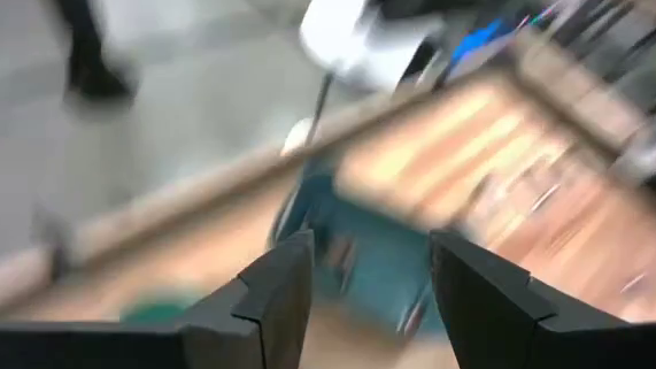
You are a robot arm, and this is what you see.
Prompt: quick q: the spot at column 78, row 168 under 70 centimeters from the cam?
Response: Nope

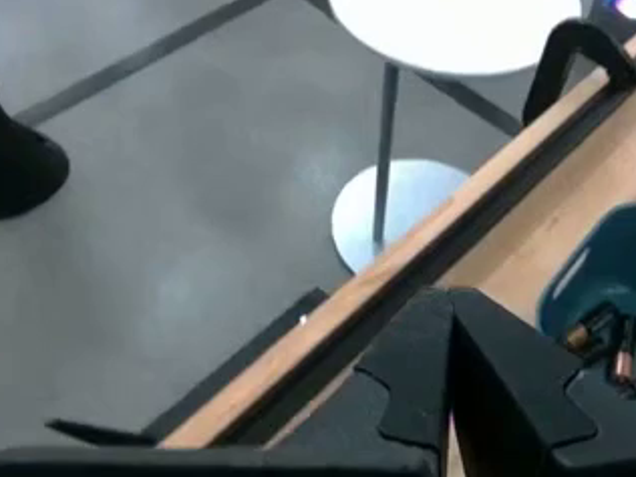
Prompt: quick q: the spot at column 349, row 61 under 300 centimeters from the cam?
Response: Yep

